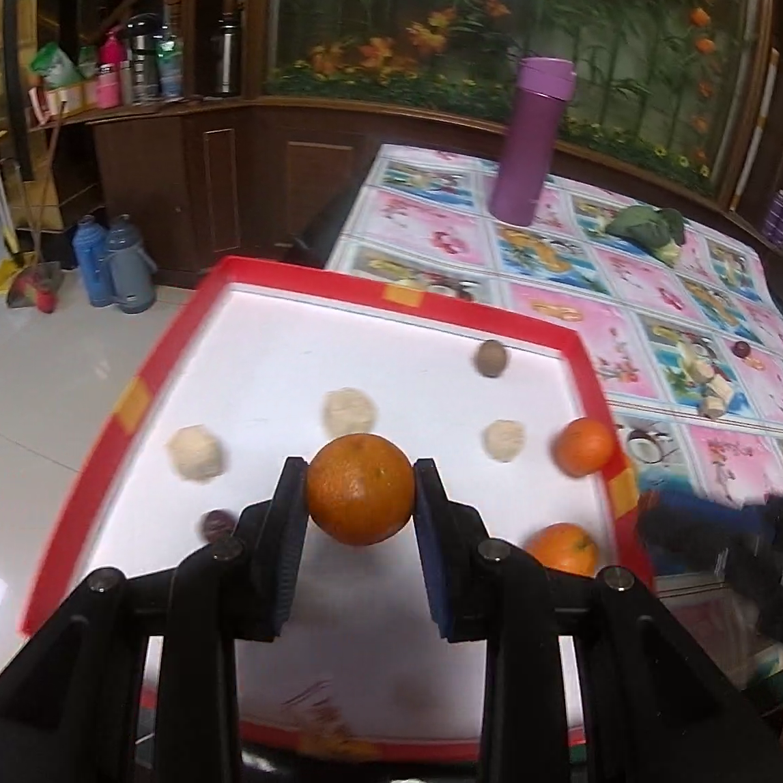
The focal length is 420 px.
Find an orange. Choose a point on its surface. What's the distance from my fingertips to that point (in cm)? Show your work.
Where the fingertips would meet: at (359, 470), depth ≈ 13.1 cm
Orange: at (360, 490), depth ≈ 10.6 cm
Ahead = object depth - fingertip depth = 10.6 - 13.1 = -2.5 cm
Right of the fingertips ≈ 0.0 cm
Down from the fingertips ≈ -0.1 cm
Distance = sqrt(ahead^2 + right^2 + down^2) = sqrt((-2.5)^2 + 0.0^2 + (-0.1)^2) = 2.5 cm
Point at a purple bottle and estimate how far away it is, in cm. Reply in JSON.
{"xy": [532, 138], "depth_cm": 41.3}
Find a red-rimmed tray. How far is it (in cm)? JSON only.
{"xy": [508, 316], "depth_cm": 28.4}
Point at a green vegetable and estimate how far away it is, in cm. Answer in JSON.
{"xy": [648, 226], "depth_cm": 48.5}
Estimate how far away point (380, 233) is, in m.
0.404
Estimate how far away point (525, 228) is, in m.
0.485
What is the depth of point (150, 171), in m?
1.256
